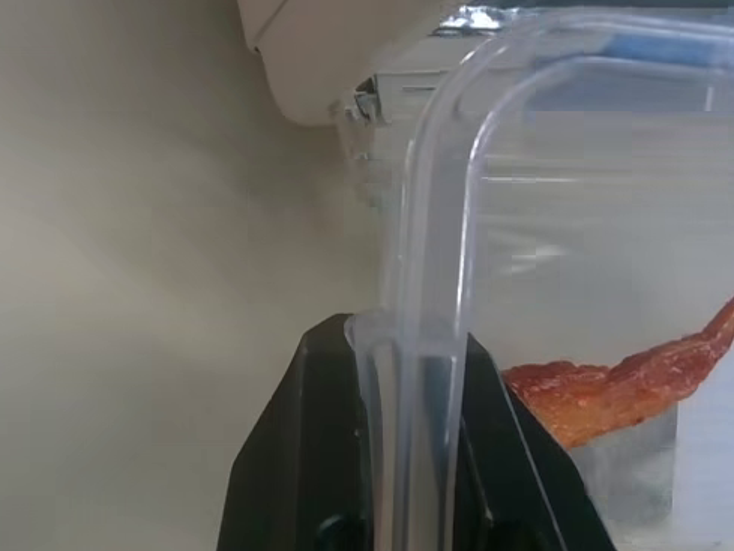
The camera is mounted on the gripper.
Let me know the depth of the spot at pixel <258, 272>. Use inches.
About 5.6 in from the camera.

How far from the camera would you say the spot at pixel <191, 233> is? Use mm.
I'd say 139 mm.

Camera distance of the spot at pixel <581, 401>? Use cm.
Close to 11.4 cm.

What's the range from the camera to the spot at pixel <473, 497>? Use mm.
About 61 mm from the camera.

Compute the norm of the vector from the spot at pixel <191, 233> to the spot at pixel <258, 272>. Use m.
approx 0.018 m

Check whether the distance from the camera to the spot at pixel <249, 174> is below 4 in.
no

